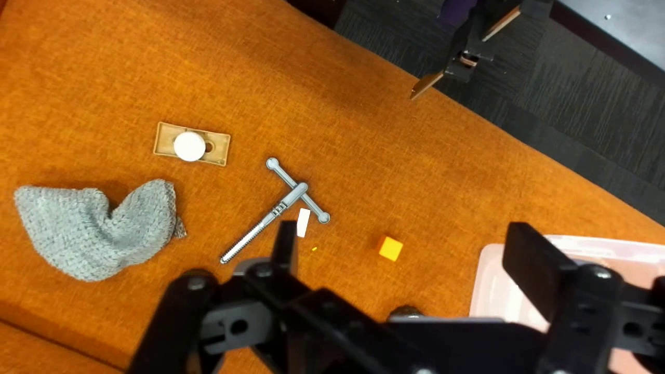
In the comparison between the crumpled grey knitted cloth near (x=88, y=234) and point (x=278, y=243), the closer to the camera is point (x=278, y=243).
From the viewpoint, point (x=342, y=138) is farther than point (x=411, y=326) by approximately 434 mm.
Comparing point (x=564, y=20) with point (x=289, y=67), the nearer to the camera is point (x=564, y=20).
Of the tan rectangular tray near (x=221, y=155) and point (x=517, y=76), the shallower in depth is the tan rectangular tray near (x=221, y=155).
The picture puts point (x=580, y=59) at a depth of 1090 mm.
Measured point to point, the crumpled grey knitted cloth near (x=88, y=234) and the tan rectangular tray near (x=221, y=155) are 181 mm apart.
